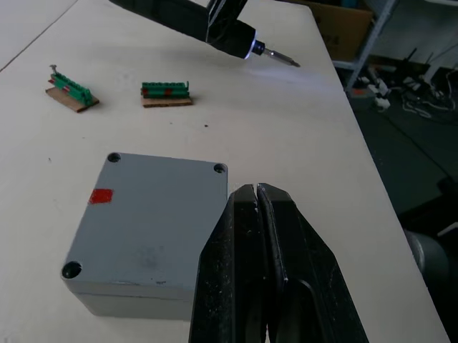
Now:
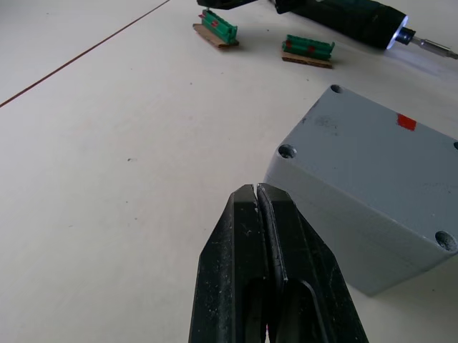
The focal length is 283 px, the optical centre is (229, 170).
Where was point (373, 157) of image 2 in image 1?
[206, 217]
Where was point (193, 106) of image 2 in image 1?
[58, 185]
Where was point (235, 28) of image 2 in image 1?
[88, 91]
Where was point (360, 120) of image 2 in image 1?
[195, 181]
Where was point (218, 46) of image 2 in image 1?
[77, 111]
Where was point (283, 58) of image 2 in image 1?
[144, 106]
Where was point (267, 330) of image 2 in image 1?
on the gripper
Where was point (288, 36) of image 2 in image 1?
[143, 84]
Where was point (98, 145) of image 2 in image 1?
out of view
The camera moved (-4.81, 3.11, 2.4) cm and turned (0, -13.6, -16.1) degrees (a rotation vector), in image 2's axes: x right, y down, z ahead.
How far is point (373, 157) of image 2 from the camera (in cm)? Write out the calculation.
Match in image 1: (206, 217)
Lens distortion: small
With the camera's turn undone = (206, 217) rotated by (0, 13.6, 16.1) degrees = (260, 218)
Disparity in x = 260 − 373 = -113 px
Pixels from centre = 260 − 229 = 31 px
Depth = (focal length × move right − pixels from centre × move ahead) ÷ disparity = (283 × (-4.81) − 31 × 2.4) ÷ (-113) = (-1361.23 − 74.4) ÷ (-113) = -1435.63 ÷ (-113) = 12.7 cm
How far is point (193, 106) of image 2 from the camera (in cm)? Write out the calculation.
Match in image 1: (58, 185)
Lens distortion: small
With the camera's turn undone = (58, 185) rotated by (0, 13.6, 16.1) degrees = (141, 149)
Disparity in x = 141 − 193 = -52 px
Pixels from centre = 141 − 229 = -88 px
Depth = (focal length × move right − pixels from centre × move ahead) ÷ disparity = (283 × (-4.81) − (-88) × 2.4) ÷ (-52) = (-1361.23 − (-211.2)) ÷ (-52) = -1150.03 ÷ (-52) = 22.1 cm
